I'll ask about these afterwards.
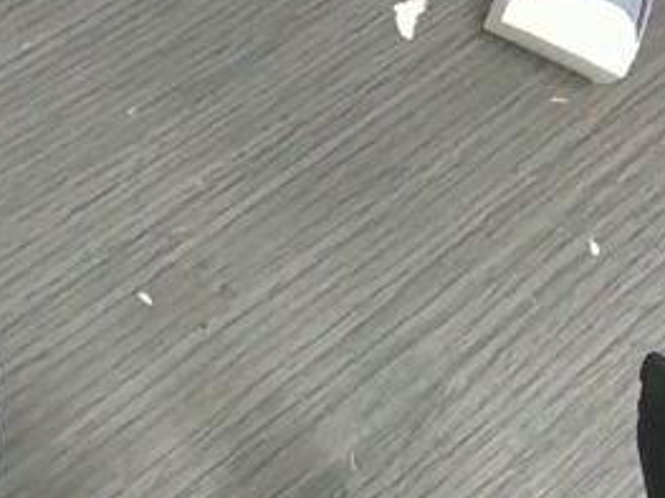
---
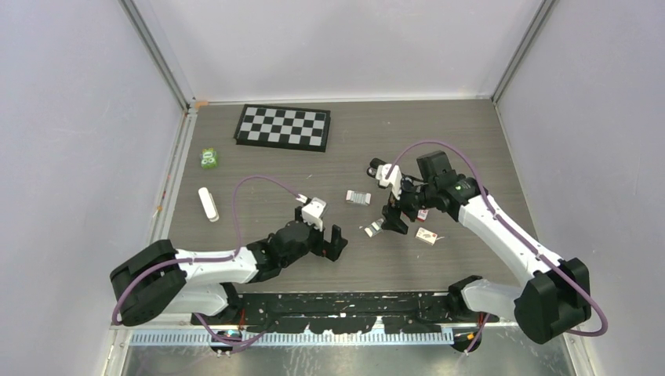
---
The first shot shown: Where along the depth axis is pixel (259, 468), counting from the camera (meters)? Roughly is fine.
0.20

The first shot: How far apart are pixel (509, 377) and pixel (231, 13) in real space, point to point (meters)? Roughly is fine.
0.09

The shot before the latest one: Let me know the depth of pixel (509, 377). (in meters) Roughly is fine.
0.22

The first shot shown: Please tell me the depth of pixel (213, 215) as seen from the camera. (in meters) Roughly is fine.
0.21

